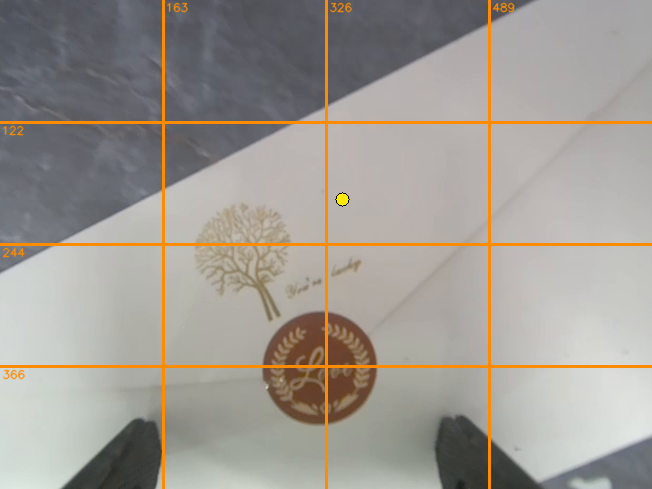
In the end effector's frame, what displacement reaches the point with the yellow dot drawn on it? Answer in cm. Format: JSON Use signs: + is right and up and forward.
{"right_cm": 1, "up_cm": 6, "forward_cm": 2}

